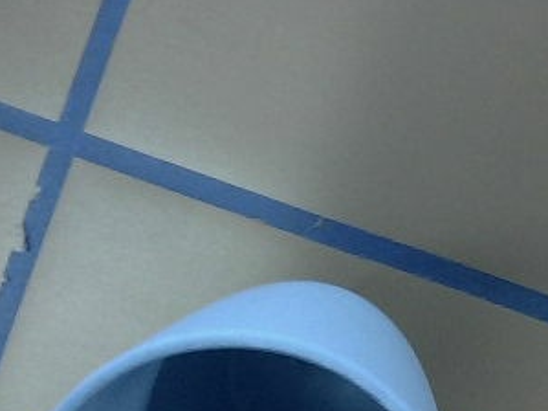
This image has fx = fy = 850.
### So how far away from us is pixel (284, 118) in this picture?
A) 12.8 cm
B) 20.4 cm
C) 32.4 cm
C

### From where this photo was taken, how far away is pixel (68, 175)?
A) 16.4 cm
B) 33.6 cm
B

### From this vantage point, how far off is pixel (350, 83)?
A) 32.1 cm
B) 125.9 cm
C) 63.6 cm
A

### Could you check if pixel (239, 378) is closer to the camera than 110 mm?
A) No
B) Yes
A

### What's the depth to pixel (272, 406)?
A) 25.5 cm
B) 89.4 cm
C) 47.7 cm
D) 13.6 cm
A

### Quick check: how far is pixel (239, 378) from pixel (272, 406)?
1.3 cm

